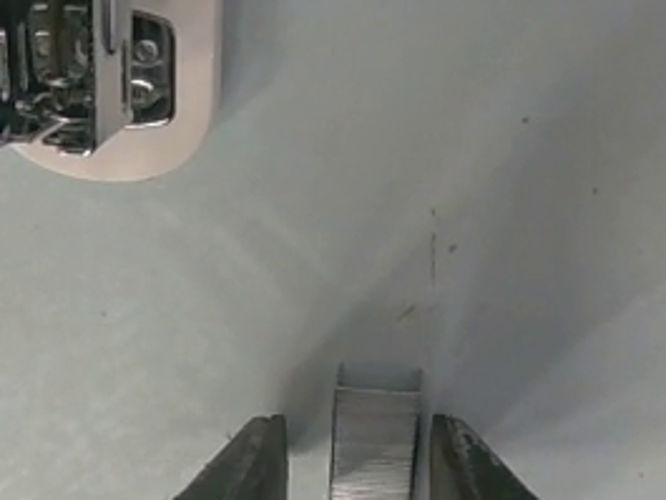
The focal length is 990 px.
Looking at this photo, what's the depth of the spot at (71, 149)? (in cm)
Maybe 10.9cm.
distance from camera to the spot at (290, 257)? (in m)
It's 0.143m away.
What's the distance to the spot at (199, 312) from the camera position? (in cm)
Looks like 14.8cm.
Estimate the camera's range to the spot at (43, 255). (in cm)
Roughly 14.7cm.
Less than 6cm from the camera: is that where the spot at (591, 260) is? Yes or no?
No
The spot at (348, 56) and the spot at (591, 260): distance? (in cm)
About 4.4cm, straight-line.
